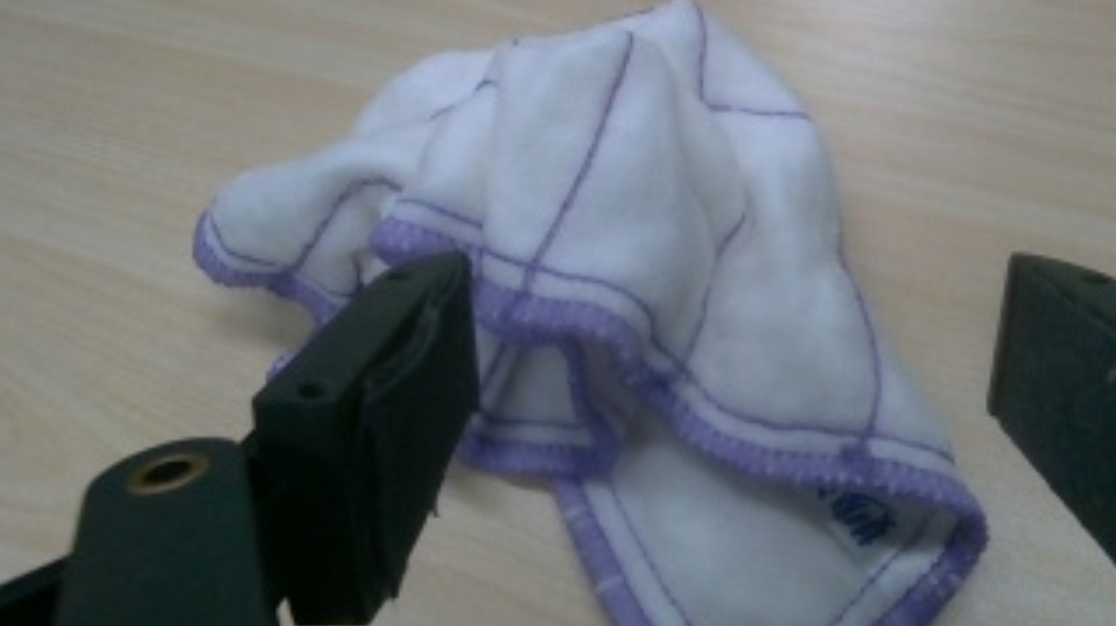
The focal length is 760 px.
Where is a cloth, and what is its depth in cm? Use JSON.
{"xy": [599, 155], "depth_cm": 14.6}
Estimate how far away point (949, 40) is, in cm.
22.0
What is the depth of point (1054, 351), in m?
0.09
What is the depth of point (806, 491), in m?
0.15
